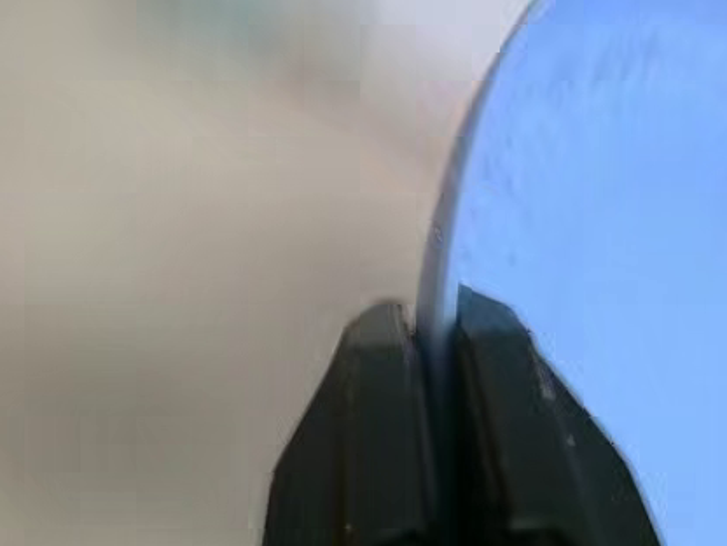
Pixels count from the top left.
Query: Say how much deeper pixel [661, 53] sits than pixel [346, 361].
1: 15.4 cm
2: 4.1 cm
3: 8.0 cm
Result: 3
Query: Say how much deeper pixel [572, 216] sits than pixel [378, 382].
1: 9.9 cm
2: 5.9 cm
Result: 2
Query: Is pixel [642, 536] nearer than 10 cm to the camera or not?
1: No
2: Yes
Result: 2
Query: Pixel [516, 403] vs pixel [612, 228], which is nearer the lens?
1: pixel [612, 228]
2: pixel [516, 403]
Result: 2
